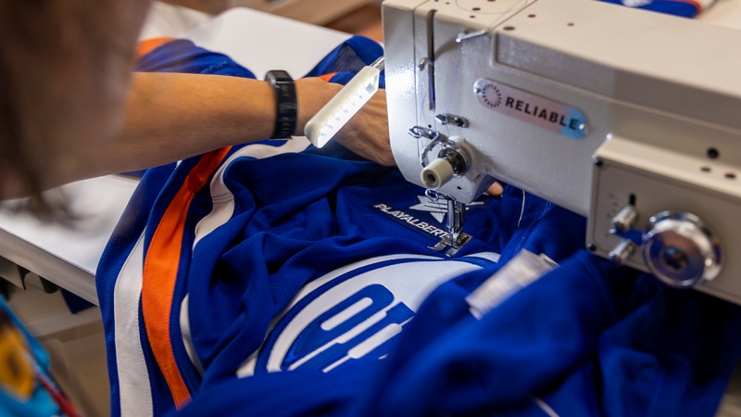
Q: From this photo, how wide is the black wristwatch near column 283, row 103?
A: approx. 1.7 cm
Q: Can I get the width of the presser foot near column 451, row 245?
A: approx. 1.6 cm
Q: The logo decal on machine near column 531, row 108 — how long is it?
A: approx. 8.5 cm
